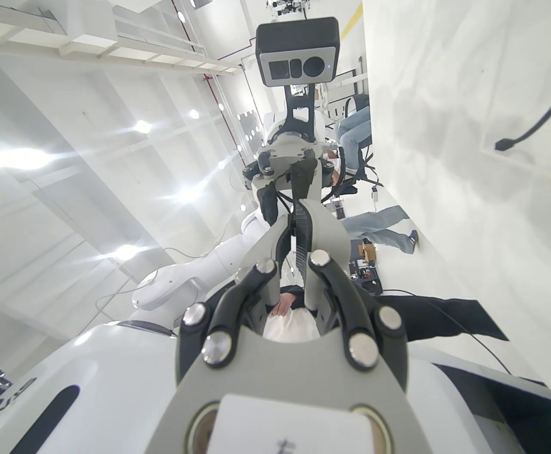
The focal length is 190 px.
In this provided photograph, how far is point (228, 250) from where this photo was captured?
521 millimetres

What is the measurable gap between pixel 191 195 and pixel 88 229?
210.4 cm

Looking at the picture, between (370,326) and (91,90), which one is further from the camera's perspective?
(91,90)

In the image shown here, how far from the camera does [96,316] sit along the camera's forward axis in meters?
3.657

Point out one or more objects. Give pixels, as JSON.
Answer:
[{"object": "ribbed black strip", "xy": [304, 232]}]

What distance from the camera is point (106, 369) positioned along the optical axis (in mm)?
268

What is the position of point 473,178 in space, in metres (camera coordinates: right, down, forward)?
(0.145, -0.027, 0.153)

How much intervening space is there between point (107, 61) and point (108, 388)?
19.685 feet

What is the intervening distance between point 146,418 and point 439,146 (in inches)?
18.10

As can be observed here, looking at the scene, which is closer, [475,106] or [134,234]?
[475,106]

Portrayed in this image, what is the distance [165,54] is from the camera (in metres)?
4.416

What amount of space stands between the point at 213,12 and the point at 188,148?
11.661ft

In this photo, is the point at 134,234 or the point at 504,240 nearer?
the point at 504,240

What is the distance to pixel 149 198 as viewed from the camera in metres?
4.331

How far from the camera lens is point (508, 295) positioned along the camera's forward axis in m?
0.141

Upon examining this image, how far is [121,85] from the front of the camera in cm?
407.8

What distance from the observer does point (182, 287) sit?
1.549 feet

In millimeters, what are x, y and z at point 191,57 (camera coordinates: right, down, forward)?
(-2584, -3979, 4932)
